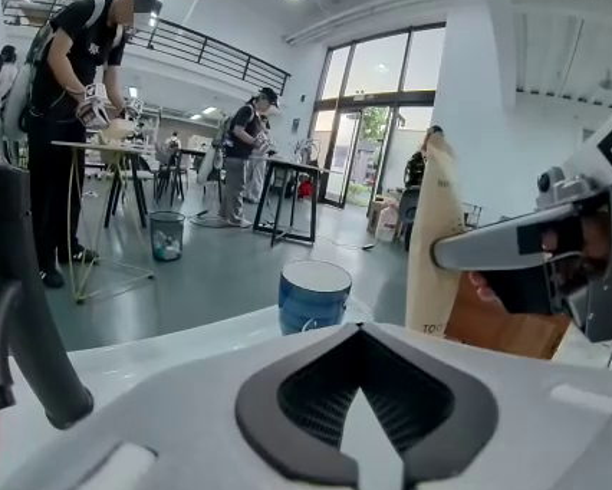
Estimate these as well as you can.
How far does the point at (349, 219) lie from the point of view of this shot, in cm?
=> Approx. 394.6cm.
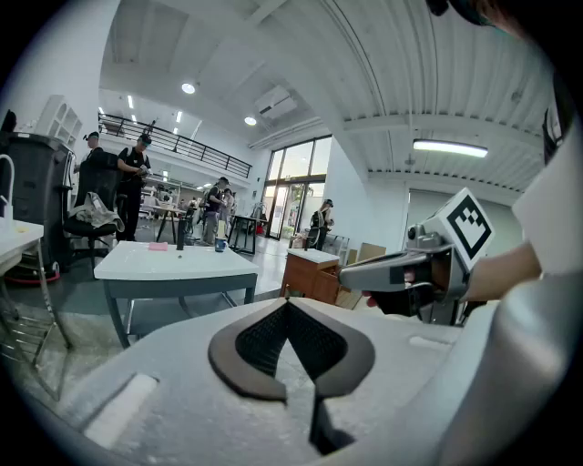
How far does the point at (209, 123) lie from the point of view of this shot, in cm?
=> Approx. 481.8cm.
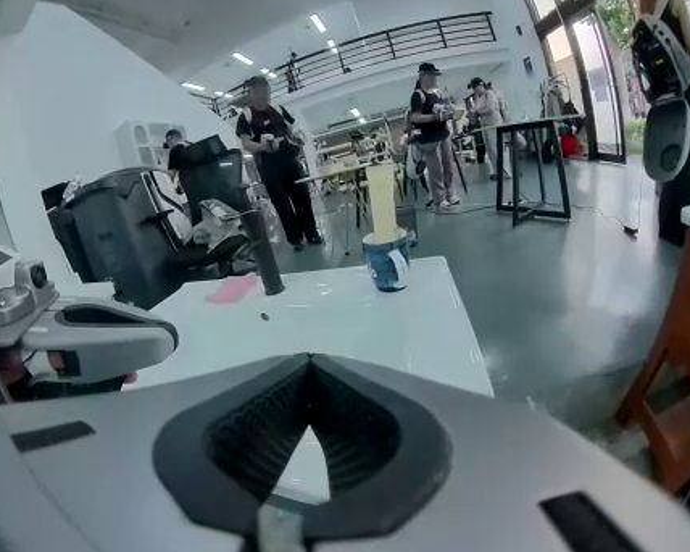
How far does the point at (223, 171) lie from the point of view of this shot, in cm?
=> Approx. 146.3cm.
